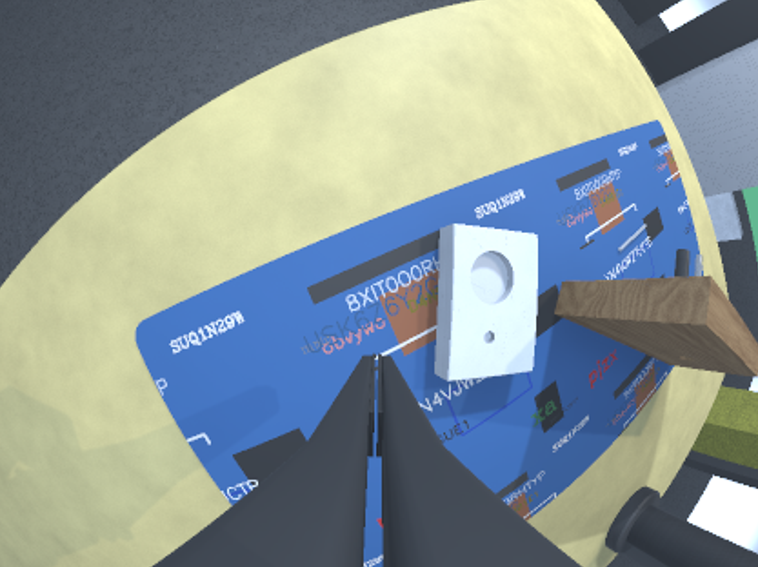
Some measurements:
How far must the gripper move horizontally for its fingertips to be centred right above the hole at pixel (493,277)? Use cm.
~8.3 cm
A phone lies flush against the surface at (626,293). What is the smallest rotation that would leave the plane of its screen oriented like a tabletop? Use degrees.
~90 deg
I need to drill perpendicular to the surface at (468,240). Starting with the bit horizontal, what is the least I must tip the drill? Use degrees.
~90 deg
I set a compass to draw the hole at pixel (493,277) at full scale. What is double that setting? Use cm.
~2.9 cm
